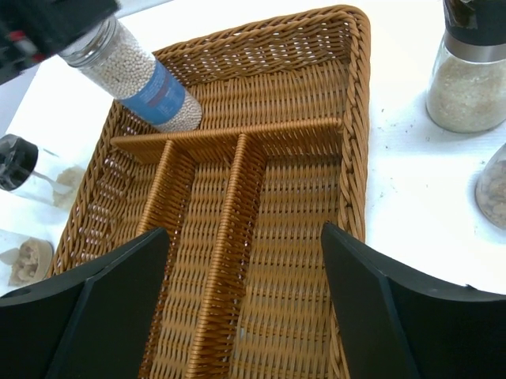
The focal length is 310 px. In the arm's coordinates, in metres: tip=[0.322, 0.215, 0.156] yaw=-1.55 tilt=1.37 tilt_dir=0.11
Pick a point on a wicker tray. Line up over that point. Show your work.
Wicker tray: pixel (243, 189)
Going straight down, the gripper lands at: (314, 280)
Gap right in the picture ≈ -0.043 m
Gap up in the picture ≈ 0.073 m
Picture right, in the arm's axes = (cos(yaw), sin(yaw)) = (cos(-1.55), sin(-1.55)) = (0.021, -1.000)
Picture up, in the arm's axes = (-sin(yaw), cos(yaw)) = (1.000, 0.021)
Move = gap right × picture right + gap up × picture up = -0.043 × (0.021, -1.000) + 0.073 × (1.000, 0.021) = (0.072, 0.045) m
Target = tip + move = (0.322, 0.215) + (0.072, 0.045) = (0.394, 0.260) m
Length of the move = √(0.072² + 0.045²) = 0.085 m
Lined up before moving (within 0.02 m)? 0.085 ≥ 0.02, so no
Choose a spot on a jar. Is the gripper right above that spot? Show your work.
Jar: pixel (109, 55)
Going straight down, the gripper lands at: (314, 280)
Gap right in the picture ≈ -0.121 m
Gap up in the picture ≈ 0.174 m
Picture right, in the arm's axes = (cos(yaw), sin(yaw)) = (cos(-1.55), sin(-1.55)) = (0.021, -1.000)
Picture up, in the arm's axes = (-sin(yaw), cos(yaw)) = (1.000, 0.021)
Move = gap right × picture right + gap up × picture up = -0.121 × (0.021, -1.000) + 0.174 × (1.000, 0.021) = (0.171, 0.125) m
Target = tip + move = (0.322, 0.215) + (0.171, 0.125) = (0.493, 0.340) m
Length of the move = √(0.171² + 0.125²) = 0.212 m
Lined up (within 0.02 m)? 0.212 ≥ 0.02, so no
